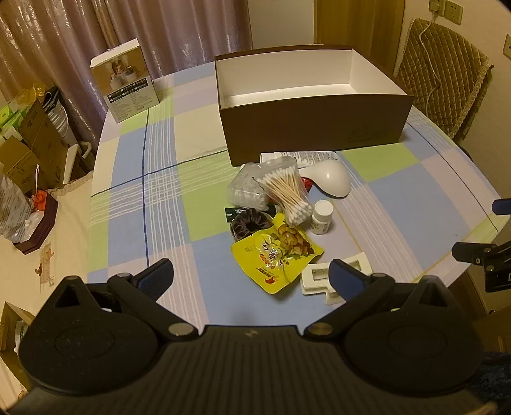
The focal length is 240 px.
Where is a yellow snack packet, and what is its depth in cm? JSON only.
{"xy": [274, 255], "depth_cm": 27.0}
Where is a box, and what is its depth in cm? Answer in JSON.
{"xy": [313, 97], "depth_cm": 31.0}
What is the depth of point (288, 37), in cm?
89.9
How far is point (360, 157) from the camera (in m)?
0.39
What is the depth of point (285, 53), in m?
0.46
